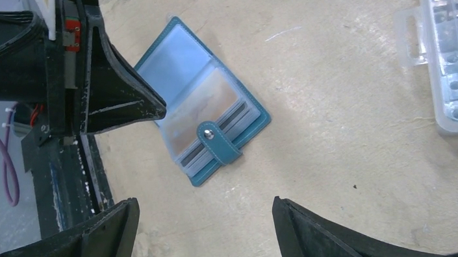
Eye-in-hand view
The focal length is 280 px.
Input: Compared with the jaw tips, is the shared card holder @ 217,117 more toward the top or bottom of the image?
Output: top
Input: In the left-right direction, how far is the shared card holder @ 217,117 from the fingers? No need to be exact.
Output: 1 centimeter to the right
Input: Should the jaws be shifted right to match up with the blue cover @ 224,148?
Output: yes
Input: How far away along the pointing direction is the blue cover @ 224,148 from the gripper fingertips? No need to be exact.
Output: 10 centimeters
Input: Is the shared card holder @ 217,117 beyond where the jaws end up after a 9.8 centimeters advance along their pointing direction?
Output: yes
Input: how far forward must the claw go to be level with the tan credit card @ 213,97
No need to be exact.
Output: 15 centimeters
